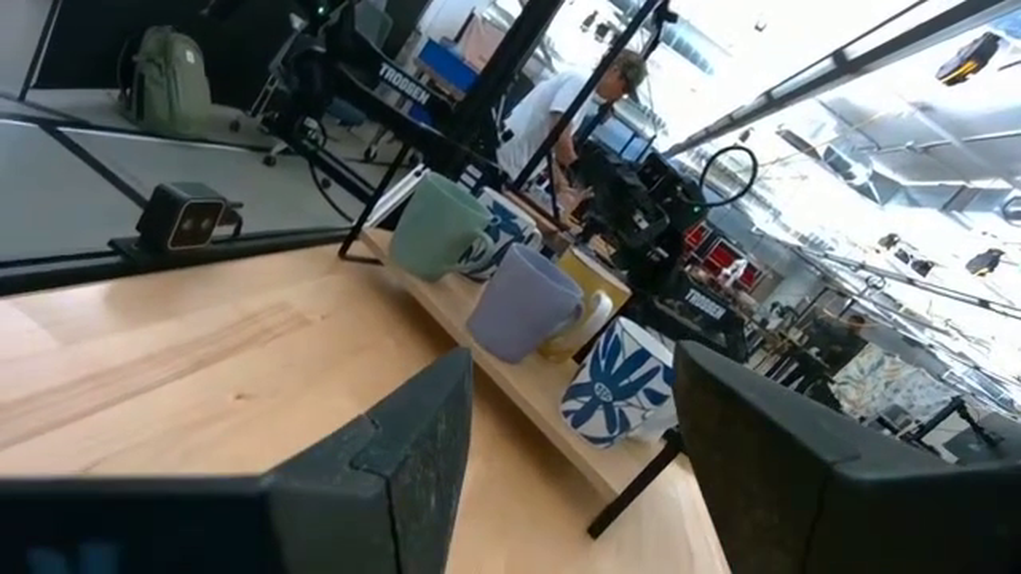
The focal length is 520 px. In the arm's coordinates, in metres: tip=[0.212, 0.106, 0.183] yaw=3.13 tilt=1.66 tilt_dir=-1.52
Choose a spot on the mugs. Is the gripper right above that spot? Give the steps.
Mugs: at (527, 300)
Where the gripper would land: below the image
Error right in the image ≈ 0.060 m
Error up in the image ≈ 0.377 m
Image right, in the arm's axes = (cos(yaw), sin(yaw)) = (cos(3.13), sin(3.13)) = (-1.000, 0.012)
Image up, in the arm's axes = (-sin(yaw), cos(yaw)) = (-0.012, -1.000)
Move = error right × image right + error up × image up = 0.060 × (-1.000, 0.012) + 0.377 × (-0.012, -1.000) = (-0.065, -0.376) m
Goal = tip + move = (0.212, 0.106) + (-0.065, -0.376) = (0.147, -0.270) m
Distance to move = √((-0.065)² + (-0.376)²) = 0.382 m
Lined up (within 0.02 m)? 0.382 ≥ 0.02, so no
